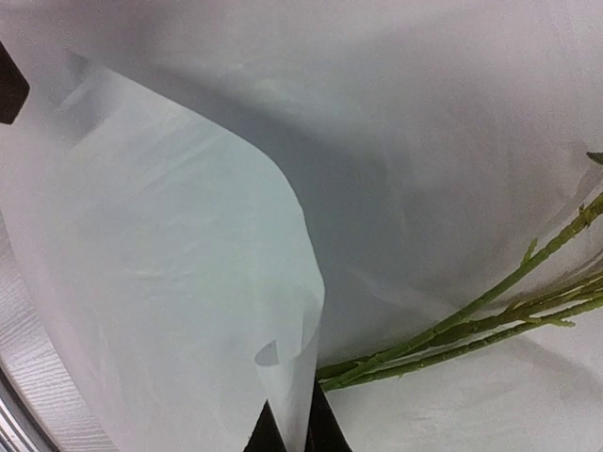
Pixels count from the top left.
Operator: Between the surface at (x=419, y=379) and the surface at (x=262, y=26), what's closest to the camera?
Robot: the surface at (x=262, y=26)
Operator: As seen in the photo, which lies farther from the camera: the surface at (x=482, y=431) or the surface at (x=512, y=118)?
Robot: the surface at (x=482, y=431)
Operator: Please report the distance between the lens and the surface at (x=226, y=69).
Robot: around 5 in
